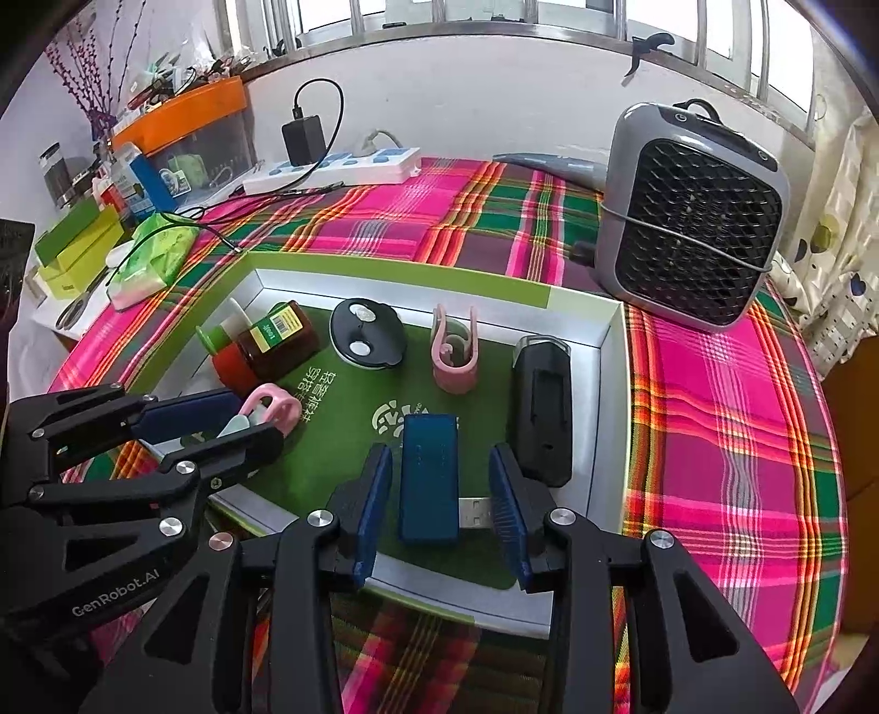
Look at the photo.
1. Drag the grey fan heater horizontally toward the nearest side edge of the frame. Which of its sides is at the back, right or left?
left
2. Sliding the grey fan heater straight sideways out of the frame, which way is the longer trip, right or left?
left
